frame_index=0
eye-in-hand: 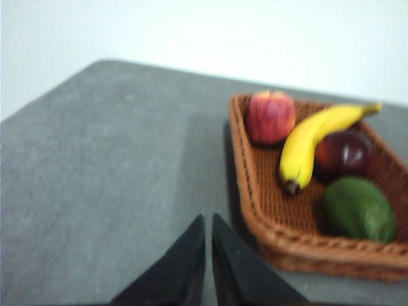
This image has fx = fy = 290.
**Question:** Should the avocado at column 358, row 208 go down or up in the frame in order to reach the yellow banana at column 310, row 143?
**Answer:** up

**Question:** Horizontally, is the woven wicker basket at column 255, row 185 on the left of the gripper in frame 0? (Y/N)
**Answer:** N

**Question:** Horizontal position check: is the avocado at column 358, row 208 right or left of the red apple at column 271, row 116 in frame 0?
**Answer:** right

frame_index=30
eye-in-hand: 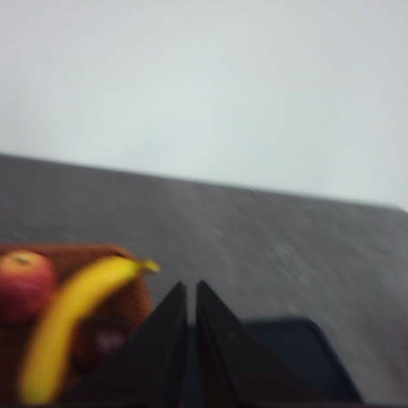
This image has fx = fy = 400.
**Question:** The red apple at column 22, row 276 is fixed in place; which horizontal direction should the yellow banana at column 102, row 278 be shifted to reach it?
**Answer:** left

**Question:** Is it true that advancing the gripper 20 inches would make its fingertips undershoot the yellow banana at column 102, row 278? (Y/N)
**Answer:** N

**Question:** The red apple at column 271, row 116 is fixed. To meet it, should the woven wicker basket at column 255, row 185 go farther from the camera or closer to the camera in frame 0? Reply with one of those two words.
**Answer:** farther

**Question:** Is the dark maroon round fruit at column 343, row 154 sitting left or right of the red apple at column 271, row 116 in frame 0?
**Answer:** right

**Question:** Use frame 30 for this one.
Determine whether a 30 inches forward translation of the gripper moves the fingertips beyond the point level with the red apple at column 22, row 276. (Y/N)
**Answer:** Y

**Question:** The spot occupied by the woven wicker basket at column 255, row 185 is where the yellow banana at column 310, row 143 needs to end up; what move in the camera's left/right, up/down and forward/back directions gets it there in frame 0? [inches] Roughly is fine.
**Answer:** left by 3 inches, down by 2 inches and back by 4 inches

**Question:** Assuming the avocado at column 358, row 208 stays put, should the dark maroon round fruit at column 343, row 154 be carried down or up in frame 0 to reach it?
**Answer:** down

